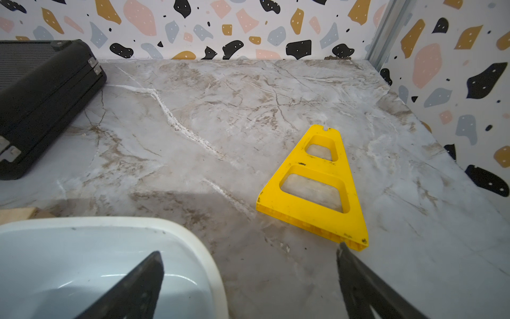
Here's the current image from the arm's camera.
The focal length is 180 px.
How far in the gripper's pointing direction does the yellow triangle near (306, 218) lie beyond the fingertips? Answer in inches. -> Ignoring sideways offset, the yellow triangle near (306, 218) is ahead of the fingertips along the gripper's pointing direction by 2 in.
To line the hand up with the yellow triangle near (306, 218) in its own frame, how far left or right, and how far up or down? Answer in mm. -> To center the yellow triangle near (306, 218) on the tool axis, the gripper moves 46 mm right and 25 mm down.
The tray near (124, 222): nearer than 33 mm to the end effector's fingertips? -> nope
